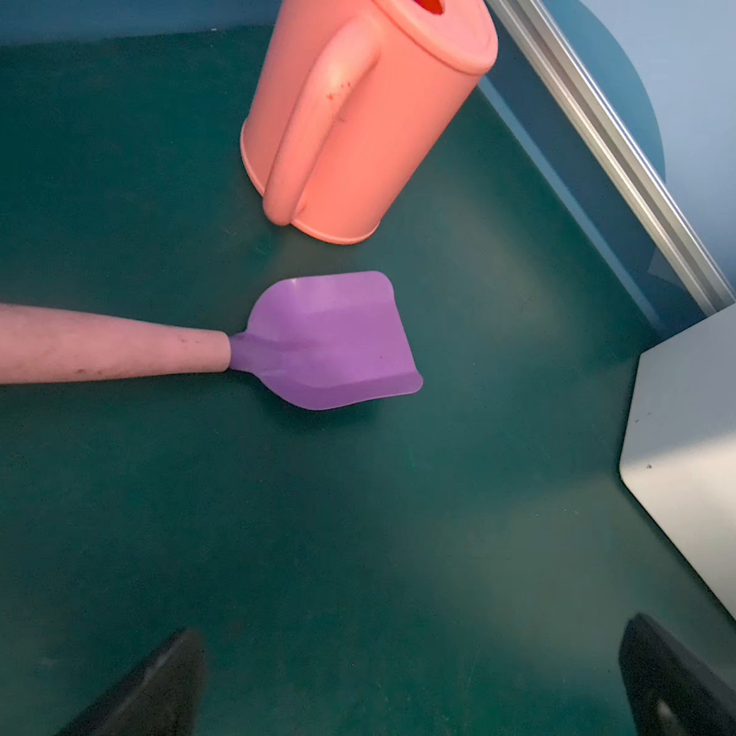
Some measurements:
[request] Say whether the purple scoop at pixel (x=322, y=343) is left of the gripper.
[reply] yes
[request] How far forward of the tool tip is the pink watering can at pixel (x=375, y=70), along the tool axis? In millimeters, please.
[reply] 151 millimeters
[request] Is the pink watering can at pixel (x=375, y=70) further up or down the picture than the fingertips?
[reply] up
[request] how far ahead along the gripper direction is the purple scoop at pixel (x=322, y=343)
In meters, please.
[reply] 0.140 meters
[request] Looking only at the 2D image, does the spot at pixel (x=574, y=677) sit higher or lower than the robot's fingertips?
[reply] lower
